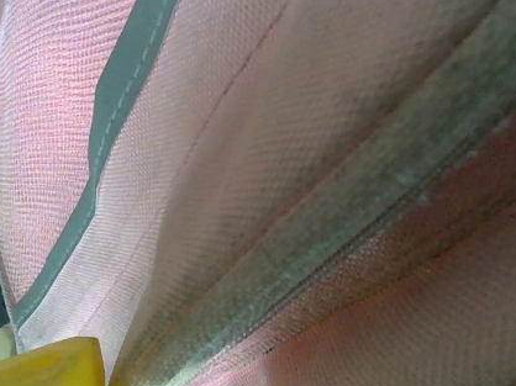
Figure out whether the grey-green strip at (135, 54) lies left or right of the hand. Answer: Confirmed: left.
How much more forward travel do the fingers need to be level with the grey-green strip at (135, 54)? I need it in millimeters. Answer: 52 millimeters from the fingertips.
